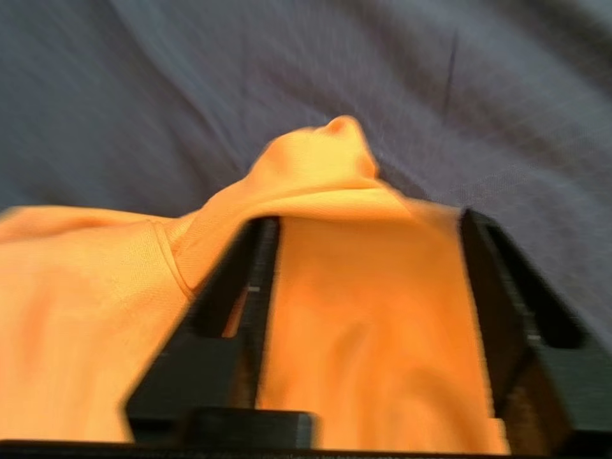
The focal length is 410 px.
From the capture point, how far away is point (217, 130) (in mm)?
183

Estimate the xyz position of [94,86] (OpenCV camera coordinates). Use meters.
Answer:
(-0.096, -0.065, 0.193)

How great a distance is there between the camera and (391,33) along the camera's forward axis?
7.11 inches

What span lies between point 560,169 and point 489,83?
0.159 ft

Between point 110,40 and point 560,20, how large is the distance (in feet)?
0.67

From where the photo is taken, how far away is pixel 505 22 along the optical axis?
0.578ft

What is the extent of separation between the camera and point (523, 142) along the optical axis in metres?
0.17

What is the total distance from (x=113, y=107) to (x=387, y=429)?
17.7cm

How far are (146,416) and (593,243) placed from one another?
0.18m

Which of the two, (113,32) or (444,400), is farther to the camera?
(113,32)

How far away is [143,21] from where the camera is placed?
0.637 ft

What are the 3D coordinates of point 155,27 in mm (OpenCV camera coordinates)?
(-68, -93, 193)

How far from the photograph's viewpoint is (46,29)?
0.659ft

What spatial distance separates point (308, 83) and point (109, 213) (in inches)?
4.09

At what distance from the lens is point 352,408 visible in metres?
0.15

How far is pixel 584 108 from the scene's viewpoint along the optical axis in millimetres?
170

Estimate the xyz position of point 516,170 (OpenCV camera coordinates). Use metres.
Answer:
(0.091, -0.025, 0.170)

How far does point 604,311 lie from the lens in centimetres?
16.5
